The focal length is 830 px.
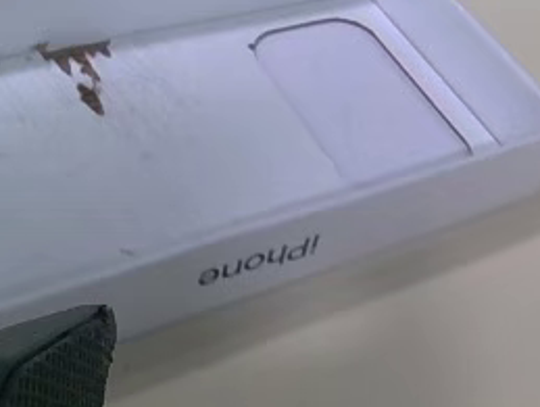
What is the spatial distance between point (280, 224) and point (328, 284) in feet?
0.09

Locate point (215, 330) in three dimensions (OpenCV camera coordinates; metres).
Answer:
(-0.012, 0.029, 0.187)

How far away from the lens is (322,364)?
7.25 inches

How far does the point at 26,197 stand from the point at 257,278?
0.205 feet

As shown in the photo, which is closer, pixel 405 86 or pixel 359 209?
pixel 359 209

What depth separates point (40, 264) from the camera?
0.639 ft

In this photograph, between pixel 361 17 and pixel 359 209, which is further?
pixel 361 17

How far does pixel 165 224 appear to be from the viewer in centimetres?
20.7

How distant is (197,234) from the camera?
0.20 meters

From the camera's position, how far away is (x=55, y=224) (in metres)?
0.20

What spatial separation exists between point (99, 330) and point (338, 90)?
0.542 ft

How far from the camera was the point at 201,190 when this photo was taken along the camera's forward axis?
21.6 centimetres

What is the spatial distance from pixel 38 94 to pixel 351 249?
0.318 feet

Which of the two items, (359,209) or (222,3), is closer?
(359,209)

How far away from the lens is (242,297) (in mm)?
194

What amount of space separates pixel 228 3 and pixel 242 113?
1.71 inches

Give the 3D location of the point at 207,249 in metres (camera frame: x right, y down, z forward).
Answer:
(-0.013, 0.010, 0.174)

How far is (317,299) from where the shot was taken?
0.643ft

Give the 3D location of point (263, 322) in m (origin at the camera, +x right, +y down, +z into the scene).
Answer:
(-0.001, 0.028, 0.190)

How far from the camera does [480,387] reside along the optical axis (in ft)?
0.61

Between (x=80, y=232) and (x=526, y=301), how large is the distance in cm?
11.2
